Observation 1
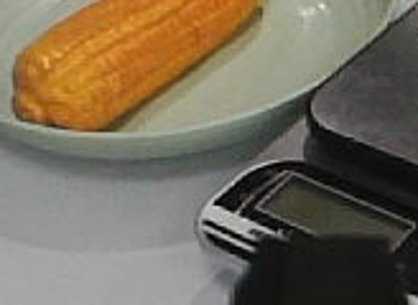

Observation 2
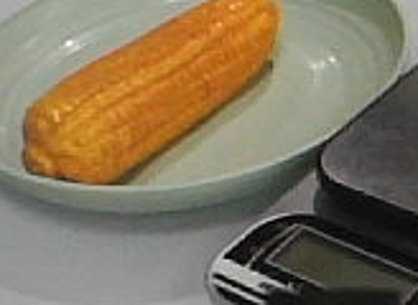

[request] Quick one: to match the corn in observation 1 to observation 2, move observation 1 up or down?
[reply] down
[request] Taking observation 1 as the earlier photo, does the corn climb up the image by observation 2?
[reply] no
